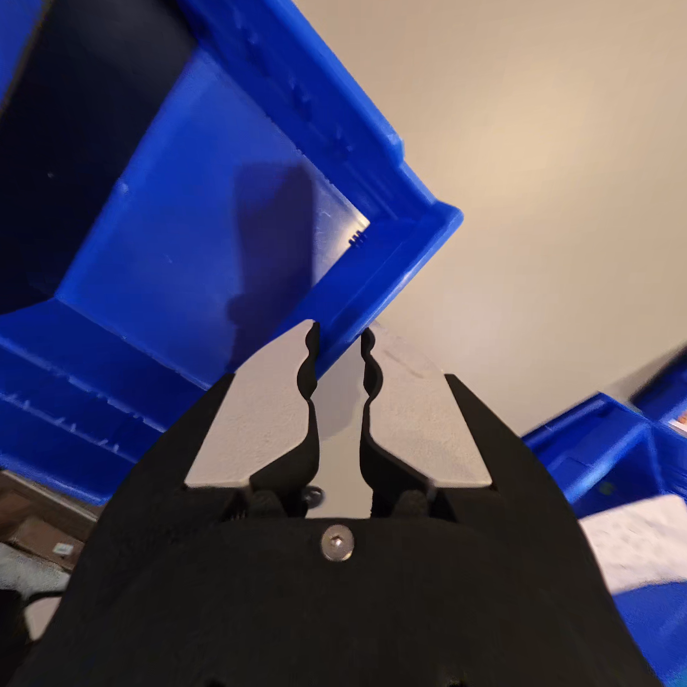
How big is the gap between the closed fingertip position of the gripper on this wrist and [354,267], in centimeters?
3.8

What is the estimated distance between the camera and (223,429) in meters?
0.075

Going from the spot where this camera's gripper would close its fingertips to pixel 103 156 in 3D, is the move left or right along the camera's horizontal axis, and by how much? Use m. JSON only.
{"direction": "left", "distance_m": 0.121}

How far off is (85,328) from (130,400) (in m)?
0.057

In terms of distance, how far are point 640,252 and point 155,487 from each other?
325 mm

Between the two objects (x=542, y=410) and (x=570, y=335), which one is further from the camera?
(x=542, y=410)

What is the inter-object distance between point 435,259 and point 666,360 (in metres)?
0.241

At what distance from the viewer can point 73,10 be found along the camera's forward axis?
0.097 m

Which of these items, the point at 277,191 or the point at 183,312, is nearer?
the point at 277,191

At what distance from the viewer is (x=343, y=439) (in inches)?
10.65

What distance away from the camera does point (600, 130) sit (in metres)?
0.186

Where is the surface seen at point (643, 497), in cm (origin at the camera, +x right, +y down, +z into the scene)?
(32.3, 16.6, 31.0)

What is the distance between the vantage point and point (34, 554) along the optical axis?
128.1 centimetres

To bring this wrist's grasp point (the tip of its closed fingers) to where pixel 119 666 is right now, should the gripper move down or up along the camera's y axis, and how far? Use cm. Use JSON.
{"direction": "down", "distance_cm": 5.1}

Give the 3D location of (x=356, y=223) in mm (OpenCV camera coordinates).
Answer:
(8, -80, 191)

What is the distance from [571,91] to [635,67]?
39 millimetres

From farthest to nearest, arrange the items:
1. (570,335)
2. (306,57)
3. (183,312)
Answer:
(570,335), (183,312), (306,57)

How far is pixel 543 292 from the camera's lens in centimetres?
22.7

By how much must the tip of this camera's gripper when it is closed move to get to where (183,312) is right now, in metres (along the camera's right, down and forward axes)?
(-0.112, -0.014, 0.060)

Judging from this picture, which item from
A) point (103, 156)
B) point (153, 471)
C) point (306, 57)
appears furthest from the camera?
point (103, 156)

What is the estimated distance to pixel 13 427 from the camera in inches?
5.57

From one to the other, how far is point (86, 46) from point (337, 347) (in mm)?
148

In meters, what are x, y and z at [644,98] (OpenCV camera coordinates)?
(0.189, -0.153, 0.181)

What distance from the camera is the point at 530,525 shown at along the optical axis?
0.056 metres

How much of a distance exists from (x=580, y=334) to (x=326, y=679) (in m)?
0.294

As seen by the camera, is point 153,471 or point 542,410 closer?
point 153,471

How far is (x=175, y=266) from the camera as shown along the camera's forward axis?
0.630 feet
